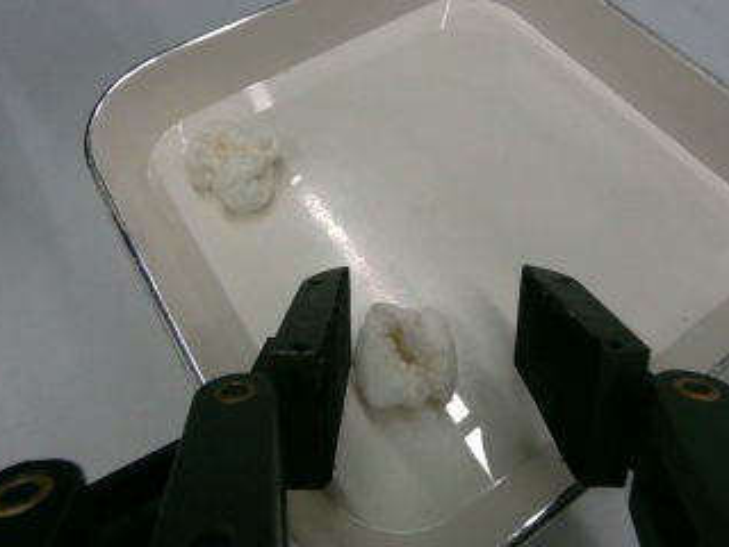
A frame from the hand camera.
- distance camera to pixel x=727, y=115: 12.6 cm
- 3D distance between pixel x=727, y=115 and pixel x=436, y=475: 12.0 cm
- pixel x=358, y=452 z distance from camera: 10.5 cm
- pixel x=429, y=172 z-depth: 13.9 cm
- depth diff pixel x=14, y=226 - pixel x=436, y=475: 4.0 cm
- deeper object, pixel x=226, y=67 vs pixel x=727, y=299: pixel x=226, y=67
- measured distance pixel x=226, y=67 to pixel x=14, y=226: 7.5 cm
